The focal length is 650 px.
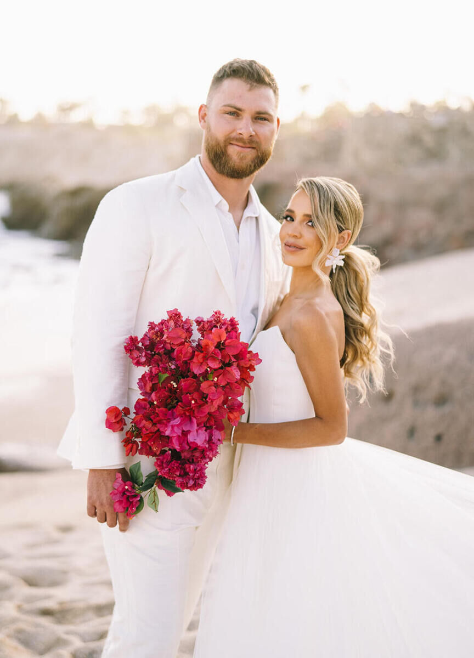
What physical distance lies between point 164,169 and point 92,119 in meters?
4.16

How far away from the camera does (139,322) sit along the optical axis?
8.41 ft

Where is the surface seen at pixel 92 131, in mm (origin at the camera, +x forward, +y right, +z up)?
(18438, -4114, 5650)

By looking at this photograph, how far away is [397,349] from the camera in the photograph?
18.7ft

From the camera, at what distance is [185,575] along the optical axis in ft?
8.21

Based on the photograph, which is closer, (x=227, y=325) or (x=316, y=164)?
(x=227, y=325)

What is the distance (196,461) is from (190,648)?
1628 mm

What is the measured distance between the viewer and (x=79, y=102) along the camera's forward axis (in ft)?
63.4

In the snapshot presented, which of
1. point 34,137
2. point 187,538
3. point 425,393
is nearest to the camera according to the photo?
point 187,538

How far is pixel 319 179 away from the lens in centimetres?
280

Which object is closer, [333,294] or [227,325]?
[227,325]

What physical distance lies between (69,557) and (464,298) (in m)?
4.77

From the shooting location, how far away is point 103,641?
3.25 m

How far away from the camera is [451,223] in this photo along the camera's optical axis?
1188cm

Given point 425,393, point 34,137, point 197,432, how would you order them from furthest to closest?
1. point 34,137
2. point 425,393
3. point 197,432

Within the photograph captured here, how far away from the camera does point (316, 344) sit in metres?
2.61

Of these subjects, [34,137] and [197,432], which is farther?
[34,137]

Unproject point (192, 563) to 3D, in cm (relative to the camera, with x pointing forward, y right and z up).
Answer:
(263, -18, -96)

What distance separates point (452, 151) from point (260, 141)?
38.8 ft

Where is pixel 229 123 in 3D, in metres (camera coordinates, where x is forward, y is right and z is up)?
(2.69, -0.03, 0.86)

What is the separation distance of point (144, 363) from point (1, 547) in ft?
9.36

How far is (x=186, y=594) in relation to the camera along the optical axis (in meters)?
2.57

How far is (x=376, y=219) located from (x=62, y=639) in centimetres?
1026
